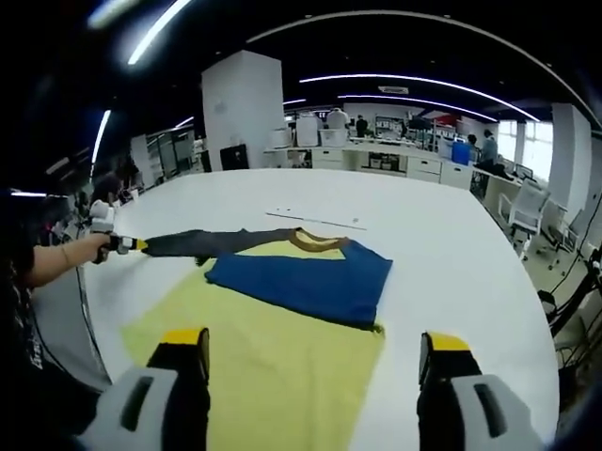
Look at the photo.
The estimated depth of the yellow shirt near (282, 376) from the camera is seven inches.
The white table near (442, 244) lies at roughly fifteen inches from the camera.
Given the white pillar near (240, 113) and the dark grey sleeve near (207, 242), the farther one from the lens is the white pillar.
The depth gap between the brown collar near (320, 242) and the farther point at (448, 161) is fifty-four inches.
